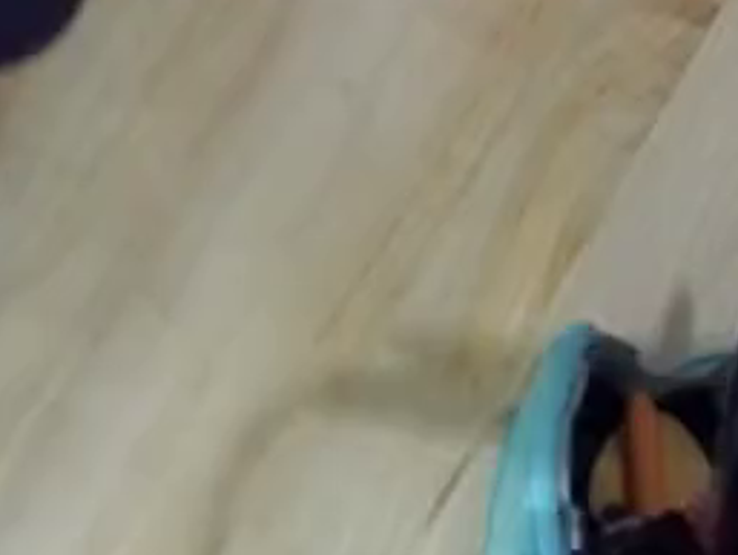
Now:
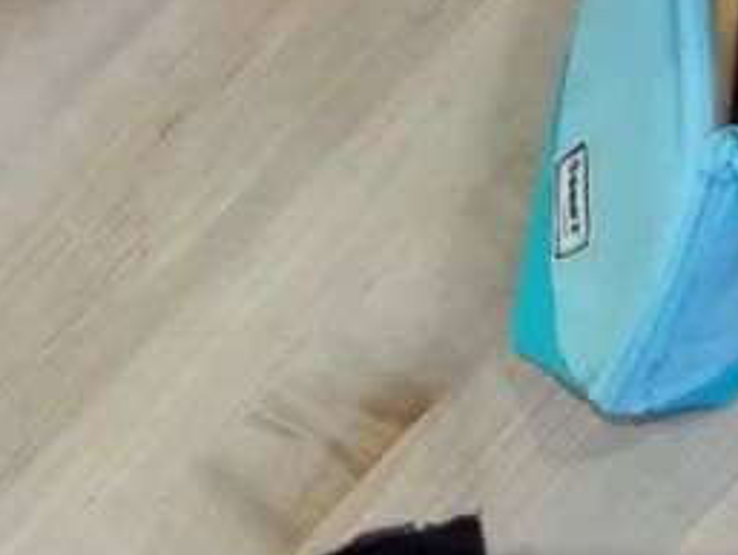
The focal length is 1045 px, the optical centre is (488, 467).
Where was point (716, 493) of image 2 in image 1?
out of view
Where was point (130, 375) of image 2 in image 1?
out of view
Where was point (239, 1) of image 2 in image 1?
out of view
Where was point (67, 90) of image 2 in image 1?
out of view
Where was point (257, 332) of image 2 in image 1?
out of view
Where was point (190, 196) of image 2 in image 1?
out of view
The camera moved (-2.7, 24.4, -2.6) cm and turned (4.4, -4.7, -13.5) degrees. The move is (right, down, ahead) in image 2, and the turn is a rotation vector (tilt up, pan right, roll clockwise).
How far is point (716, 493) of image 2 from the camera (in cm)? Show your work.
In image 1: out of view, so can't triangulate
Estimated depth ≈ 33.9 cm
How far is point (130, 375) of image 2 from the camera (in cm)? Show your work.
In image 1: out of view, so can't triangulate
Estimated depth ≈ 36.9 cm
